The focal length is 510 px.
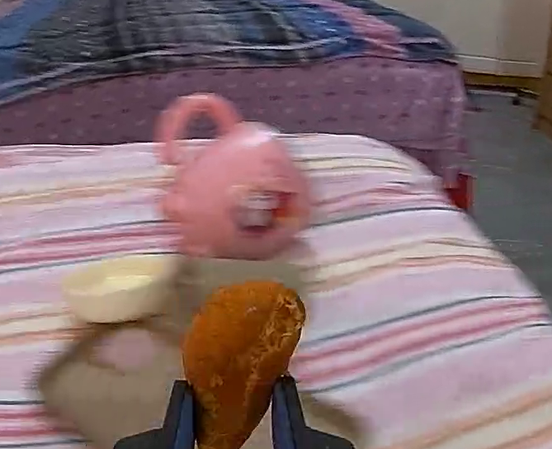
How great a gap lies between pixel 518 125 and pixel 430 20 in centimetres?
67.5

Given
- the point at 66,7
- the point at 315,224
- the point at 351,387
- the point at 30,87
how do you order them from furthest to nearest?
the point at 66,7 > the point at 30,87 > the point at 315,224 > the point at 351,387

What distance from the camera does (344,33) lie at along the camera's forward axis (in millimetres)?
893

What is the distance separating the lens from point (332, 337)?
0.835ft

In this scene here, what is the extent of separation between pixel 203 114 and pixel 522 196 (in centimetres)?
147.6

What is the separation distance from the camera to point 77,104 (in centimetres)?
77.8

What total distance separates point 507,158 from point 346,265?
1.691 m

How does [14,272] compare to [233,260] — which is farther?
[14,272]

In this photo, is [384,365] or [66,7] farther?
[66,7]

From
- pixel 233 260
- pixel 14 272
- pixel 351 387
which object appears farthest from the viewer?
pixel 14 272

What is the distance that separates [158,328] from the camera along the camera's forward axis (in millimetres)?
256

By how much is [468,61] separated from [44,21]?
2.135 m

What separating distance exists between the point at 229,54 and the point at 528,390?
73.1cm

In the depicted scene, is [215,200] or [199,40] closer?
[215,200]

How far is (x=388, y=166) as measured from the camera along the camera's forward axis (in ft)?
1.376

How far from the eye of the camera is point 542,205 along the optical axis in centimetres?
146.2

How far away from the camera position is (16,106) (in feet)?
2.456

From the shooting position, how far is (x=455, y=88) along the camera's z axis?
2.994 ft

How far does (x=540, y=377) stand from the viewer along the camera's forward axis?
0.229 m

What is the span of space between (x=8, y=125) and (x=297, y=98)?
49.3cm

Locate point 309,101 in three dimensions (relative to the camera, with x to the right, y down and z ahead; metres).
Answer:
(0.061, -0.216, 0.877)

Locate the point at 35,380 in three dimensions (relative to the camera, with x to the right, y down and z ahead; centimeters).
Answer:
(-11.7, 7.4, 22.0)

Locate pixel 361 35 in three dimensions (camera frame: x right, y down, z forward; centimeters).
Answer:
(16.1, -34.8, 89.0)
